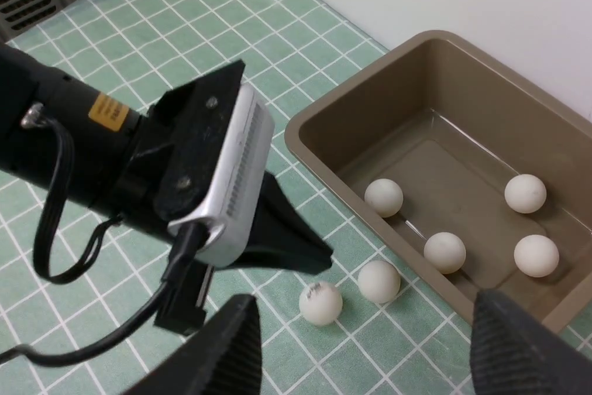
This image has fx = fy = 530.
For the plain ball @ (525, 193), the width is 4.0 cm.
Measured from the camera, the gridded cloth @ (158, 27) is 72.8 cm away.
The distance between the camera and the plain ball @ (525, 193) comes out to 53.3 cm.
